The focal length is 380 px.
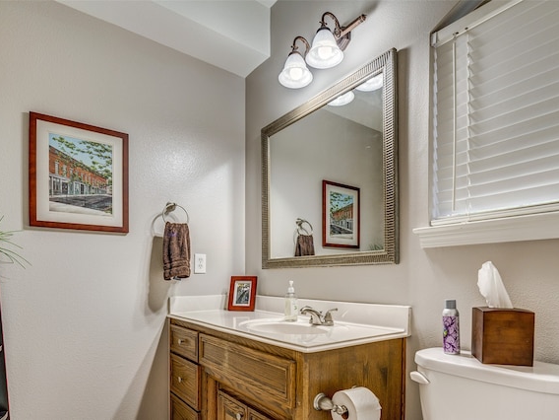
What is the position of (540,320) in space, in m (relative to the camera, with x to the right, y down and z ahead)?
(0.74, 0.31, 1.05)

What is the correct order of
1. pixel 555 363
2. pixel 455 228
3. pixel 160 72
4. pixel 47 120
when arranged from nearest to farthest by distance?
pixel 555 363 → pixel 455 228 → pixel 47 120 → pixel 160 72

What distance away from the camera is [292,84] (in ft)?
6.53

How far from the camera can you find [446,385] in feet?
3.48

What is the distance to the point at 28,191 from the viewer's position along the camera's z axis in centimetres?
176

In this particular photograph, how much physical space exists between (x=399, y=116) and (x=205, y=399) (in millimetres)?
1496

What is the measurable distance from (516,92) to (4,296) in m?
2.13

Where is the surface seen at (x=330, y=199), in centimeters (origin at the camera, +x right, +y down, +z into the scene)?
(25, -5, 183)

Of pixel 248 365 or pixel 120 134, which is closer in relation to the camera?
pixel 248 365

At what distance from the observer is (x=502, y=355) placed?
100 cm

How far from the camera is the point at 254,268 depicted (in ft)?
7.76

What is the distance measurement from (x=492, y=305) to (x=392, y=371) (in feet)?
1.57

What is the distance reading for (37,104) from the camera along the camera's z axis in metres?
1.83

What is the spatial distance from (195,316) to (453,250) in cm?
130

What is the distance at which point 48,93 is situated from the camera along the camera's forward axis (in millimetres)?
1861

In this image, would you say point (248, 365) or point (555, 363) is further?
point (248, 365)

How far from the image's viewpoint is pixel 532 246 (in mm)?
1071

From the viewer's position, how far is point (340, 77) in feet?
6.02

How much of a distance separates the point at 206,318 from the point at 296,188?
2.67 feet

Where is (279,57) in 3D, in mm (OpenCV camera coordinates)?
(4, -911, 2279)

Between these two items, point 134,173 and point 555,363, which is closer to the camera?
point 555,363

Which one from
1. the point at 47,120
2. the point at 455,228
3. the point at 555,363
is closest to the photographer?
the point at 555,363

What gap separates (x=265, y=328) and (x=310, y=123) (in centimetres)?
105
